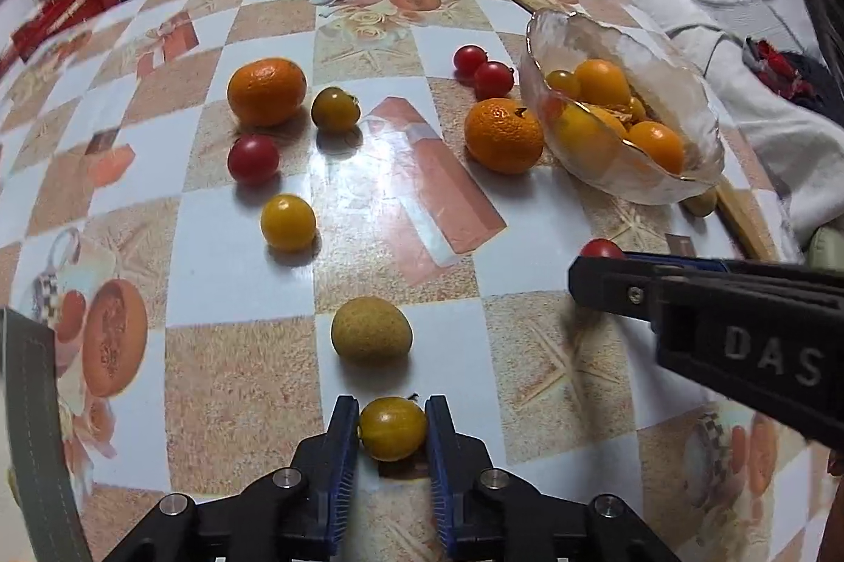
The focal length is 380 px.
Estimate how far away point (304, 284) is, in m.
0.141
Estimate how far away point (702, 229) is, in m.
0.166
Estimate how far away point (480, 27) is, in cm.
20.6
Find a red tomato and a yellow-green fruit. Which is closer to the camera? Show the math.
Red tomato: pixel (255, 157), depth ≈ 14.0 cm
Yellow-green fruit: pixel (370, 330), depth ≈ 11.4 cm
Comparison: 11.4 < 14.0
Closer to the camera: yellow-green fruit
